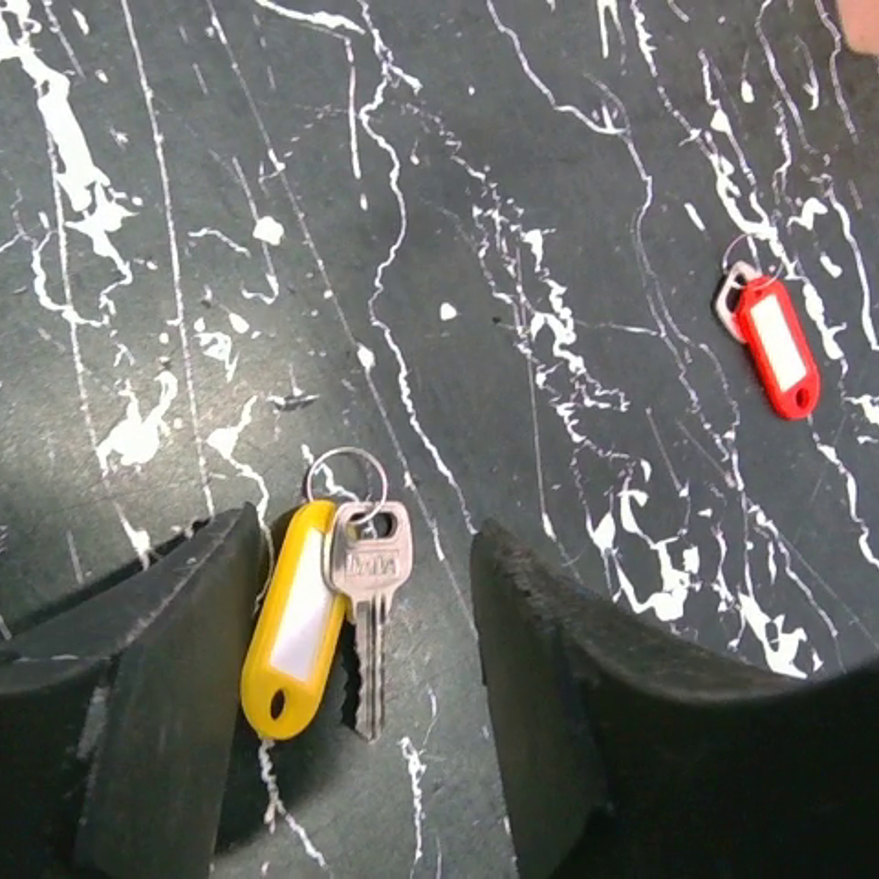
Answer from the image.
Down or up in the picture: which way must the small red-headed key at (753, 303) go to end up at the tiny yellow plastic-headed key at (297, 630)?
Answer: Down.
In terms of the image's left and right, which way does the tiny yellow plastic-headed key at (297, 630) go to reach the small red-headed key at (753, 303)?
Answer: Right.
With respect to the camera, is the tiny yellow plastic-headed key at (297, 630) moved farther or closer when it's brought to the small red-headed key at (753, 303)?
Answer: Farther.
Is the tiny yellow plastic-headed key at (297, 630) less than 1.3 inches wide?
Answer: Yes.
